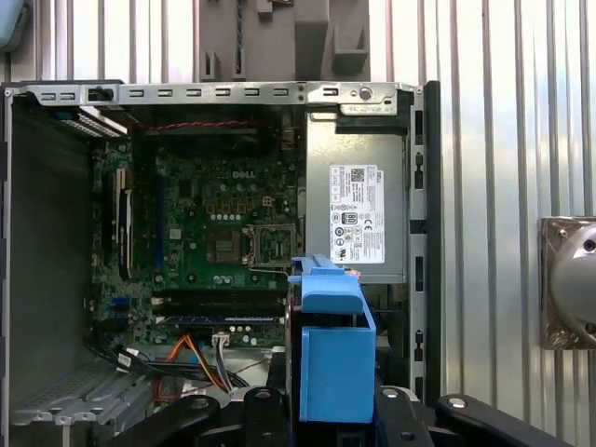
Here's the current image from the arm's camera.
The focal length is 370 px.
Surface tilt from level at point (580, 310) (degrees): 79
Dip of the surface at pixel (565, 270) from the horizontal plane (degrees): 76
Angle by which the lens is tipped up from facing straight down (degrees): 2
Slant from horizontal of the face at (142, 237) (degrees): 89
